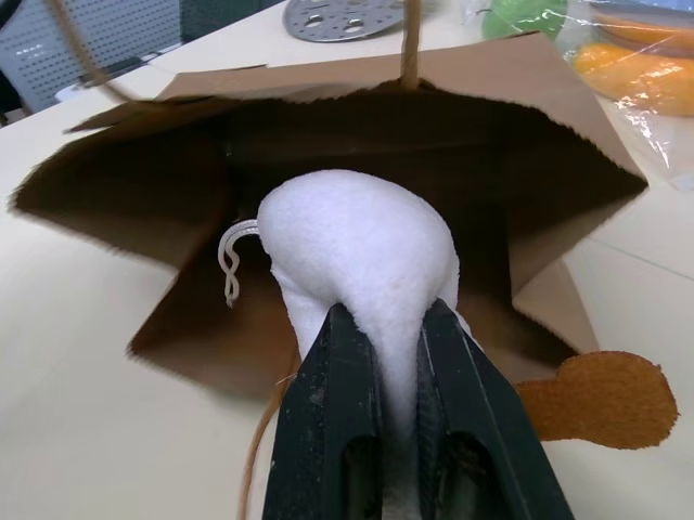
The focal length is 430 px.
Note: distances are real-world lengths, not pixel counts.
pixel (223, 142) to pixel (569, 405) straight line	0.205m
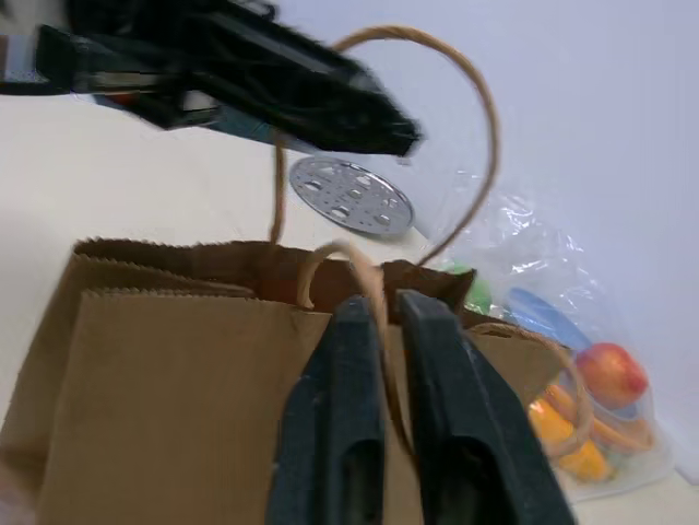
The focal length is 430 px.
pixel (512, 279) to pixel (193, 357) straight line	0.503m
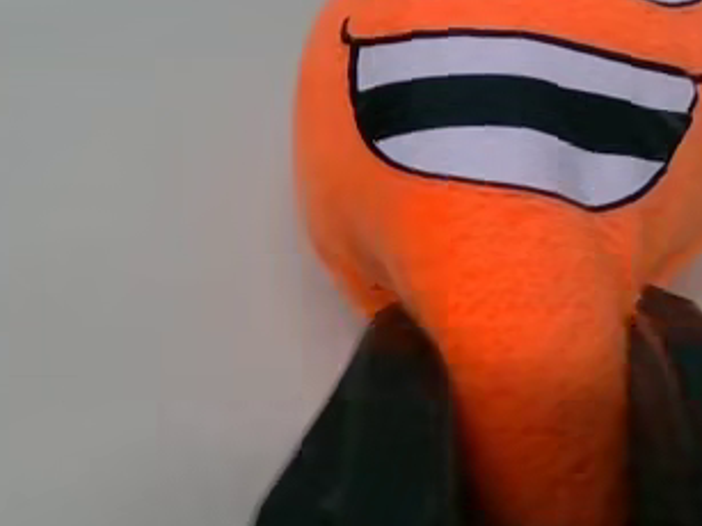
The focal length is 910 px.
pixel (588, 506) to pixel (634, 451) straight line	0.006m
